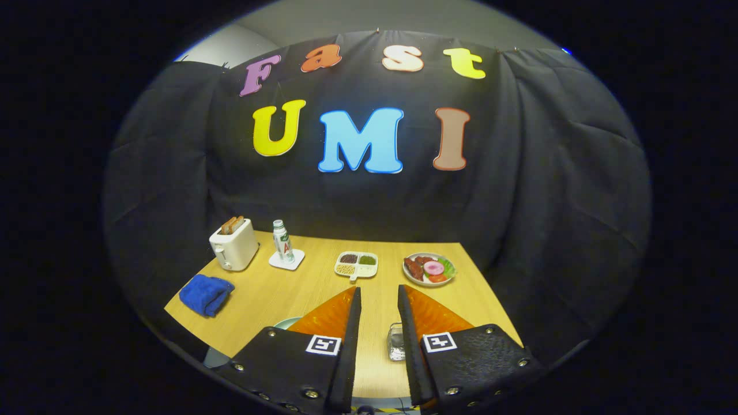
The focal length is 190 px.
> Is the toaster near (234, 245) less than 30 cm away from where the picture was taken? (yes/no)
no
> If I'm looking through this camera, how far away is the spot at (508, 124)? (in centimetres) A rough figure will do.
58
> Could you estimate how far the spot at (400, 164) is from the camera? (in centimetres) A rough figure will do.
73
